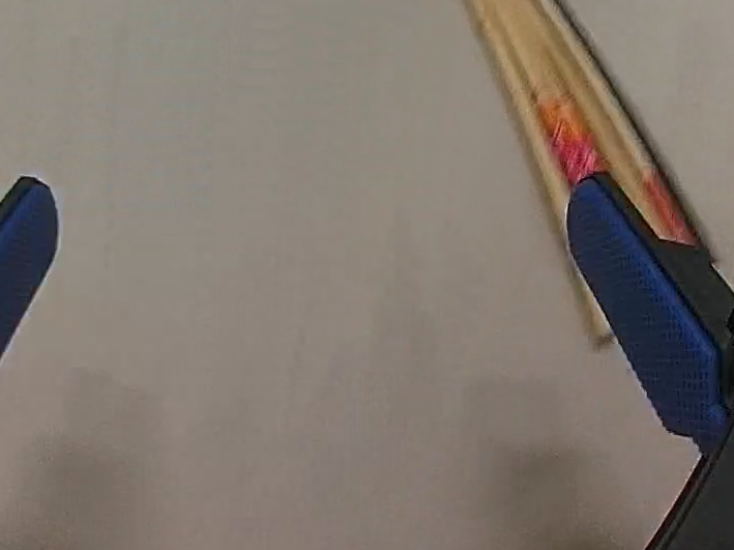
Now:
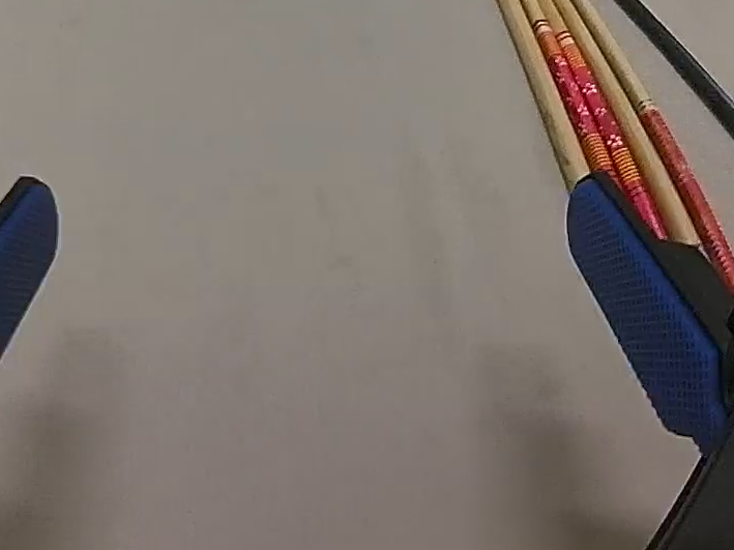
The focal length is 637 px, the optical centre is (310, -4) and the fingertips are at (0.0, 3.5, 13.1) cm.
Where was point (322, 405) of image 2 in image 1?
[324, 444]
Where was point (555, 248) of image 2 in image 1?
[550, 289]
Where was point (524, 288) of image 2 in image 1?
[519, 324]
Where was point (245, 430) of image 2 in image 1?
[250, 466]
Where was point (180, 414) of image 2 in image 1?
[188, 451]
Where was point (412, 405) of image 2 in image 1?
[411, 442]
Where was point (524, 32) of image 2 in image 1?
[522, 105]
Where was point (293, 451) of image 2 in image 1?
[297, 485]
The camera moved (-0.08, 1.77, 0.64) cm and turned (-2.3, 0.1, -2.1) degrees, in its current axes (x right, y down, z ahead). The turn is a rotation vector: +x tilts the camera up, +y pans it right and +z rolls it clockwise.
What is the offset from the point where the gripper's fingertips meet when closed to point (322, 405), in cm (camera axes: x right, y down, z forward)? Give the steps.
Same point in image 1: (324, 444)
Lens distortion: too large to triangulate
Estimated depth ≈ 12.7 cm
Right of the camera ≈ 0.3 cm
Down from the camera ≈ 9.6 cm
Offset = (right, down, depth) - fingertips = (0.3, 9.6, 12.7) - (0.0, 3.5, 13.1) = (0.3, 6.1, -0.4) cm
Between the fingers? no
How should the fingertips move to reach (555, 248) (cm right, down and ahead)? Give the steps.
Same point in image 1: (550, 289)
Lens distortion: too large to triangulate
Estimated depth ≈ 16.0 cm
Right of the camera ≈ 6.9 cm
Down from the camera ≈ 7.1 cm
Offset = (right, down, depth) - fingertips = (6.9, 7.1, 16.0) - (0.0, 3.5, 13.1) = (6.9, 3.6, 2.9) cm
Between the fingers? no
